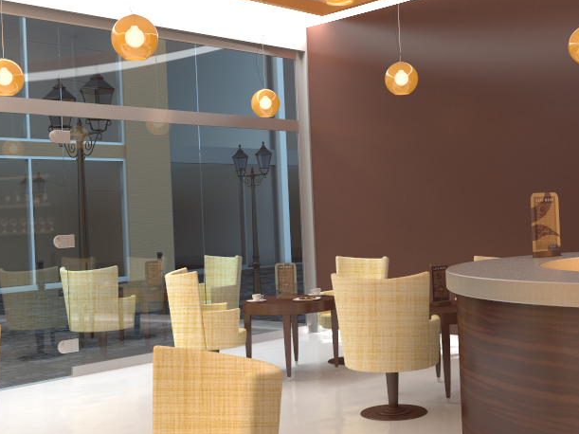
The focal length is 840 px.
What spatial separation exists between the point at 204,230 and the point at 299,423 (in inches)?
153

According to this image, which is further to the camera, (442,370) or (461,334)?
(442,370)

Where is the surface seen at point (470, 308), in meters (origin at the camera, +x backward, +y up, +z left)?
(-4.14, -0.46, -0.90)

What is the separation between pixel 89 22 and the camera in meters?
8.45

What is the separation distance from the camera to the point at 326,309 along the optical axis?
7495 mm

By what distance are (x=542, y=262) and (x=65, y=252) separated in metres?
4.94

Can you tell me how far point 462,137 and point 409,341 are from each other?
368 cm

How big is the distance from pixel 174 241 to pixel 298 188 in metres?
1.98

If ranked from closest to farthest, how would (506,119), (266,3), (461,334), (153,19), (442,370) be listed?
(461,334) < (442,370) < (506,119) < (153,19) < (266,3)

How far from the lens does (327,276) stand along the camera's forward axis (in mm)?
10323

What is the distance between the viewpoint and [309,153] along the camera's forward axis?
34.3ft

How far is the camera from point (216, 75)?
9.56m

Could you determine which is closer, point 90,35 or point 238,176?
point 90,35

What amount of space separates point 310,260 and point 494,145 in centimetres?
302

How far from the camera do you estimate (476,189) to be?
8.65 metres

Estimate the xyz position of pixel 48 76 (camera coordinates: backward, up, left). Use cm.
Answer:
(-814, 133, 227)

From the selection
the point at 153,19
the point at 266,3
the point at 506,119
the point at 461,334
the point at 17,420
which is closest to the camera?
the point at 461,334

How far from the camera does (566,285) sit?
11.2ft

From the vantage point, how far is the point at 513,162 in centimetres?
825

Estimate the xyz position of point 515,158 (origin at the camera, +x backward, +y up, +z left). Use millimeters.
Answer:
(-8227, 580, -2244)

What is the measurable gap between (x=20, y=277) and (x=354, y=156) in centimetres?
403

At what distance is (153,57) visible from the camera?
8.97 m

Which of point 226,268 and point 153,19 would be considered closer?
point 153,19
